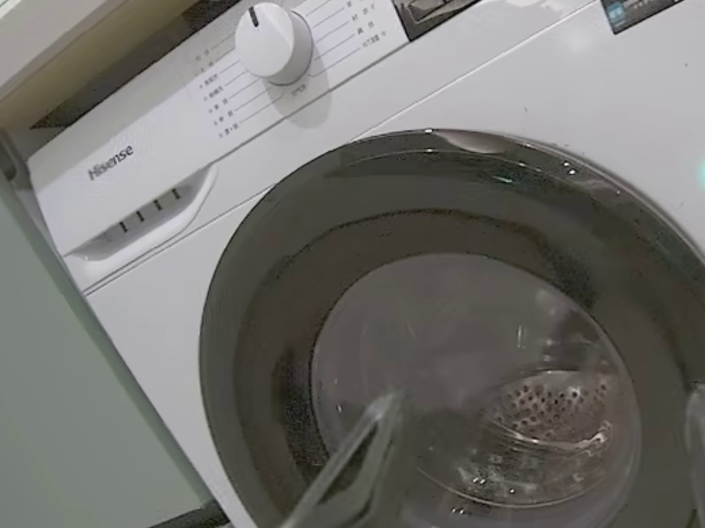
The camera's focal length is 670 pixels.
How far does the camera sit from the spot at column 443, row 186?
Approximately 0.479 meters.
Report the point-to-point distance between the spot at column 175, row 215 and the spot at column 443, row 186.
Approximately 0.260 meters.
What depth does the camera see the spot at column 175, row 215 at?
Approximately 0.633 meters.
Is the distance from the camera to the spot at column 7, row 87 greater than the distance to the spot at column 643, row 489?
Yes.
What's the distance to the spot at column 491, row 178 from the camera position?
Approximately 0.458 meters.
